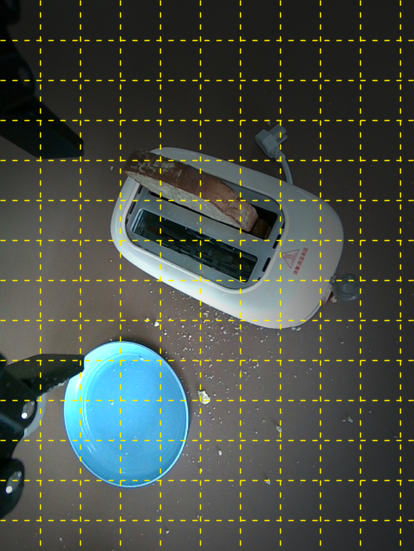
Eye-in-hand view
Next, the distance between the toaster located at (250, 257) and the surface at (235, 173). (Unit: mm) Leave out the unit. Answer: 80
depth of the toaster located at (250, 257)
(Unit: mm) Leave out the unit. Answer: 297
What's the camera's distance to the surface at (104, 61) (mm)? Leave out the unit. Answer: 560
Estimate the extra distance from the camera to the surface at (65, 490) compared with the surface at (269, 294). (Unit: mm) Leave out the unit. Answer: 227
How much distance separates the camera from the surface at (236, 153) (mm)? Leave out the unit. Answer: 472
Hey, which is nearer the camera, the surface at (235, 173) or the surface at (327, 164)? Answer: surface at (235, 173)
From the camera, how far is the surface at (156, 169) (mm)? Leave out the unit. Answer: 246
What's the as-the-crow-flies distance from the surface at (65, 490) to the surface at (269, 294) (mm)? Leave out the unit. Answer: 471
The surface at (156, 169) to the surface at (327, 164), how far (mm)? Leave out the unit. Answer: 279
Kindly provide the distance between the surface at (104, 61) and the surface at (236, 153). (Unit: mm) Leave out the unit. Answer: 300
